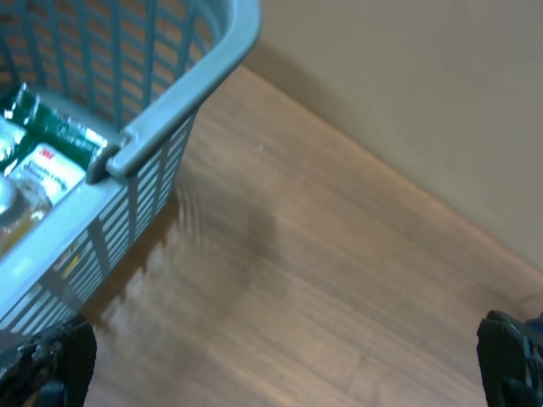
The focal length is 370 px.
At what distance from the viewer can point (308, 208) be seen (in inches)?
20.20

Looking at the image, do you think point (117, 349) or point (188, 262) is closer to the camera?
point (117, 349)

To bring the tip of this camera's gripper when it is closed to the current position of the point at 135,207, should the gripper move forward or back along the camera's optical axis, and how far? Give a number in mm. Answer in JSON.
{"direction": "forward", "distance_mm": 188}

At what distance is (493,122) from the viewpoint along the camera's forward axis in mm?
441

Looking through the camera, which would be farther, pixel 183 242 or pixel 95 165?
pixel 183 242

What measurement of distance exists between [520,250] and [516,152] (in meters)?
0.207

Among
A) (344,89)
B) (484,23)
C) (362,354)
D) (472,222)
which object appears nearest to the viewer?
(484,23)

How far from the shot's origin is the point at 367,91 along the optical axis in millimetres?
506

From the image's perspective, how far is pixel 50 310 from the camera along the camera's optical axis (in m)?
0.242

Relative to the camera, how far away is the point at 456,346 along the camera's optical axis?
483 mm

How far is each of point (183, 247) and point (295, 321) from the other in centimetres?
16.2

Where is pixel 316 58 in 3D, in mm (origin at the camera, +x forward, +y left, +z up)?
(510, -62, 203)

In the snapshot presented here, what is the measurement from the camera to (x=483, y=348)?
3.40 inches

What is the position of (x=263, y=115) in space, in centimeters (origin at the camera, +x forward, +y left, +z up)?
(56.1, 1.3, 13.3)

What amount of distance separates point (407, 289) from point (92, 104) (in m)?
0.458

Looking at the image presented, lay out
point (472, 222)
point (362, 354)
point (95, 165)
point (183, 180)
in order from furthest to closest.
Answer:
point (472, 222) → point (183, 180) → point (362, 354) → point (95, 165)

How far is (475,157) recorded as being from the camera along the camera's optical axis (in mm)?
492

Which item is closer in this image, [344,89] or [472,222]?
[344,89]

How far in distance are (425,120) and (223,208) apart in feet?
0.977

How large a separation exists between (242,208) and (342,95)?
223 millimetres

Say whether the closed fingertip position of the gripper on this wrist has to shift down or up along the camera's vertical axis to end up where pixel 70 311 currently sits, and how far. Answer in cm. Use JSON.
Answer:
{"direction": "down", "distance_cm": 5.8}

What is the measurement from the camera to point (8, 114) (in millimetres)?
408

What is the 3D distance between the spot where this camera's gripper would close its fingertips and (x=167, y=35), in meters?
0.272

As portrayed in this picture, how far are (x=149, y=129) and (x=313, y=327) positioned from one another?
34.5cm

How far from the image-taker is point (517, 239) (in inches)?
22.05

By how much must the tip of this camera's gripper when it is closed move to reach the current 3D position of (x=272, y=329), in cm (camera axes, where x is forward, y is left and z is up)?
(33.5, 0.2, -11.4)

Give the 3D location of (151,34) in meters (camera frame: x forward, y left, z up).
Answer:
(0.301, 0.098, 0.137)
